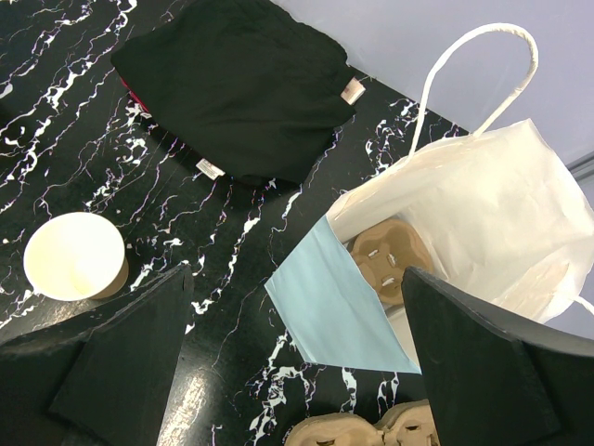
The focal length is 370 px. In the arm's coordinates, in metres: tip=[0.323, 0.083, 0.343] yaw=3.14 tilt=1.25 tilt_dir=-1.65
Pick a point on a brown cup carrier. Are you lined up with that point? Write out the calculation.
Brown cup carrier: pixel (380, 259)
Spot straight below the gripper: (239, 337)
Offset right in the image ~ 0.178 m
Offset up in the image ~ 0.097 m
Image right, in the arm's axes = (cos(yaw), sin(yaw)) = (cos(3.14), sin(3.14)) = (-1.000, 0.002)
Image up, in the arm's axes = (-sin(yaw), cos(yaw)) = (-0.002, -1.000)
Move = offset right * image right + offset up * image up = 0.178 * (-1.000, 0.002) + 0.097 * (-0.002, -1.000) = (-0.178, -0.097) m
New position = tip + move = (0.323, 0.083) + (-0.178, -0.097) = (0.145, -0.014) m
Distance to move = sqrt((-0.178)**2 + (-0.097)**2) = 0.203 m
Lined up (within 0.02 m)? 0.203 >= 0.02, so no
